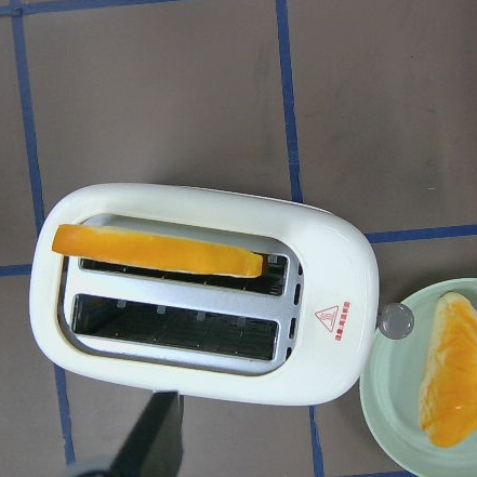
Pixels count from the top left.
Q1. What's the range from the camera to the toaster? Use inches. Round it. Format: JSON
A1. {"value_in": 13}

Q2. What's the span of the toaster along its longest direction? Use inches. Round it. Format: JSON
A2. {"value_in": 9}

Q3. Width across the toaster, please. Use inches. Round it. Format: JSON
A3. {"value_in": 5}

